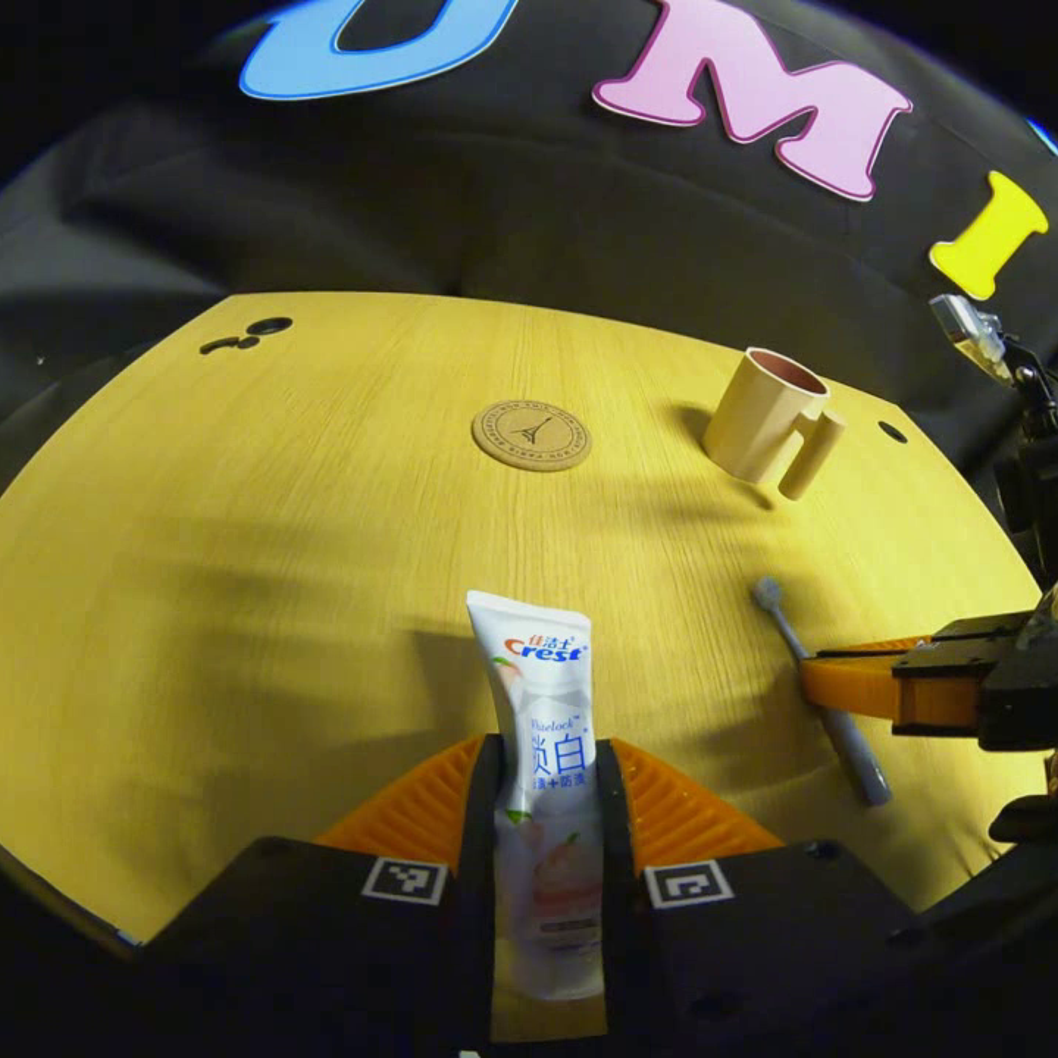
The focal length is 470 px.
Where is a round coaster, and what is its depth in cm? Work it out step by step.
Position in the image: (529, 435)
Edges: (472, 436), (589, 436)
Size in pixels = 589 - 472 = 117 px
Real size ~ 8.8 cm
Depth = focal length * real size / size in pixels = 470 * 8.8 / 117 = 35.4 cm
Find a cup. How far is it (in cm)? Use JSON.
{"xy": [766, 419], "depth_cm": 31.6}
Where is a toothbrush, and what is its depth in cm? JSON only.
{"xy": [850, 750], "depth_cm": 20.1}
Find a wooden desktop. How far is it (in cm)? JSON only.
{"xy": [202, 589], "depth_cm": 19.8}
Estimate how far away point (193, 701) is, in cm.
15.9
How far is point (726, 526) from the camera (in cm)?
31.4
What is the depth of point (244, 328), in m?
0.38
